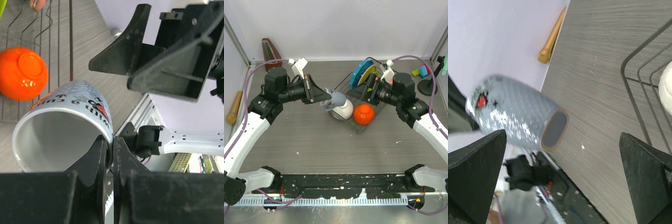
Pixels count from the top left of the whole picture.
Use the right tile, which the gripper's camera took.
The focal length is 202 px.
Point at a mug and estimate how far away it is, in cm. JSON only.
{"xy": [515, 116], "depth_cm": 18.0}
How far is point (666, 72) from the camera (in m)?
0.298
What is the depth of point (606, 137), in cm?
48.4
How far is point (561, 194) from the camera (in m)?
0.578
